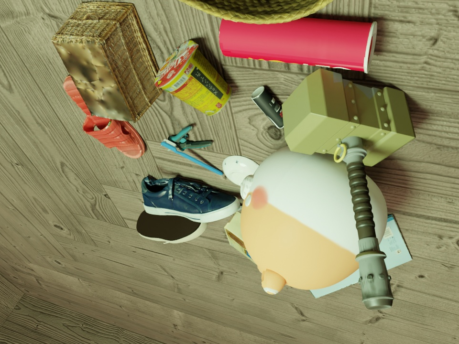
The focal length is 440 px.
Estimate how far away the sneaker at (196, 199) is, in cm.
110.2
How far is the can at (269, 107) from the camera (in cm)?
79.7
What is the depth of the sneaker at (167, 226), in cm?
125.8
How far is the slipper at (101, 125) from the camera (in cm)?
101.5
